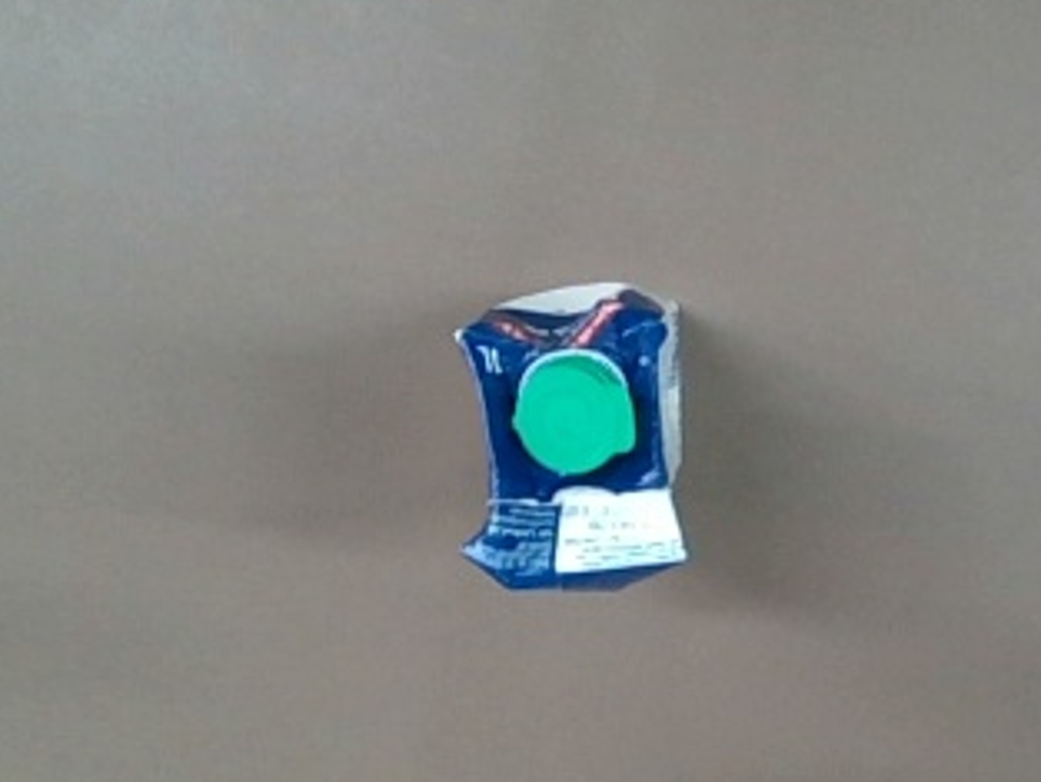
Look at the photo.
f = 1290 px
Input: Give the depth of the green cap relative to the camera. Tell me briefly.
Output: 0.352 m from the camera.
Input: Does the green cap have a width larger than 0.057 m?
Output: No
